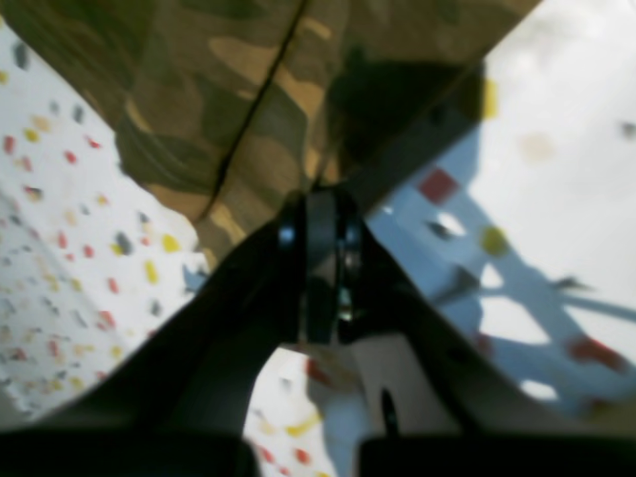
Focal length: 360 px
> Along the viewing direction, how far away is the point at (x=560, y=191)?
104 millimetres
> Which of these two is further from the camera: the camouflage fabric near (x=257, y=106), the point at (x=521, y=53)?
the camouflage fabric near (x=257, y=106)
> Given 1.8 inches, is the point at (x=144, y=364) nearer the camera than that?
no
